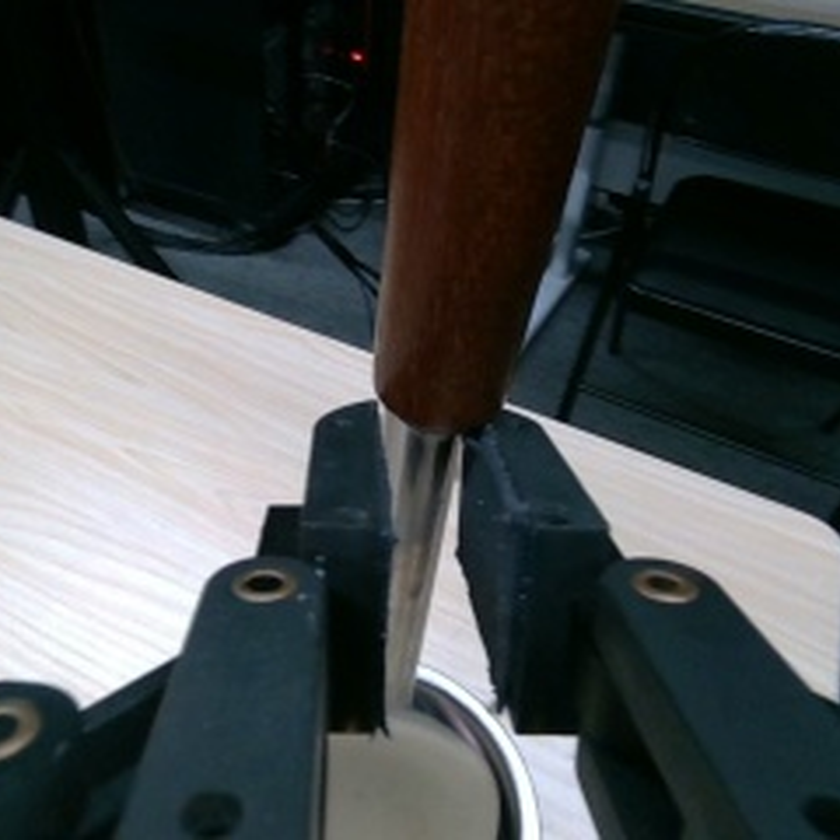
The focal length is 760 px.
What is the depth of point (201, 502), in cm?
45.4
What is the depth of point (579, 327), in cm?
163.2
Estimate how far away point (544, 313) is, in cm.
160.6
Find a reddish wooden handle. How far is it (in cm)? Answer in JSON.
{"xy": [502, 57], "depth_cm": 6.5}
